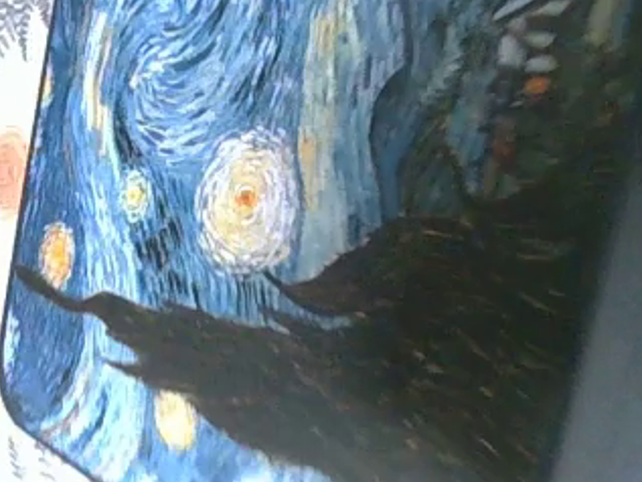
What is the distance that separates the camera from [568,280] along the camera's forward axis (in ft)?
0.298

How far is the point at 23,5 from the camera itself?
331 millimetres

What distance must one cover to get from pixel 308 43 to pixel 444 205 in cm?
3.5

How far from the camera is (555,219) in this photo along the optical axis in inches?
3.62

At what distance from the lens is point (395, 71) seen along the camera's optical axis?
108 mm

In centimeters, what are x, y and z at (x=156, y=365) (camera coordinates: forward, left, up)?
(14.1, 2.8, -2.2)

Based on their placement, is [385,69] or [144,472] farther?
[144,472]

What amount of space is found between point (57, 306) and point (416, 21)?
9.6 centimetres

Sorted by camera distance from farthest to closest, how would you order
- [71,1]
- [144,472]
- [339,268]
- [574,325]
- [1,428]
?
1. [1,428]
2. [71,1]
3. [144,472]
4. [339,268]
5. [574,325]

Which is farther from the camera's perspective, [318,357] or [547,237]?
[318,357]

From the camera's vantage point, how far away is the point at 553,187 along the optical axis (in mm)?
92

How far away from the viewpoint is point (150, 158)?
0.145 meters

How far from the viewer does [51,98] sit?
168 millimetres

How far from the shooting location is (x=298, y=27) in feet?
0.398

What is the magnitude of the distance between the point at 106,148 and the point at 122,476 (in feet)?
0.200

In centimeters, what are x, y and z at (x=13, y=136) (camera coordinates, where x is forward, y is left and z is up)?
(33.2, 12.4, 4.2)

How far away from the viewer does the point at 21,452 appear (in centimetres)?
31.8

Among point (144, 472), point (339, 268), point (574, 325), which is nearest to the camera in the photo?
point (574, 325)

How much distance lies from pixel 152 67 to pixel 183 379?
56mm

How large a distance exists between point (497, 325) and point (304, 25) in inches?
2.16

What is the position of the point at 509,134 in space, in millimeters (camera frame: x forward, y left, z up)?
(96, -23, 13)

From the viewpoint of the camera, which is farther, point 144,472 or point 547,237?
point 144,472
